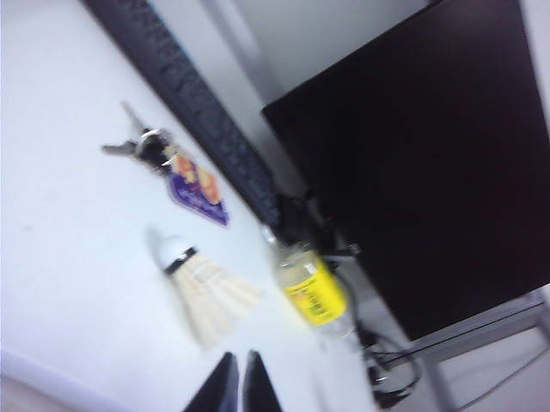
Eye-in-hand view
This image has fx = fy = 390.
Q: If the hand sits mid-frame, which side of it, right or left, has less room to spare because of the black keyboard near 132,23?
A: left
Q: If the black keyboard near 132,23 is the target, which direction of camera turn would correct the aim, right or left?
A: left
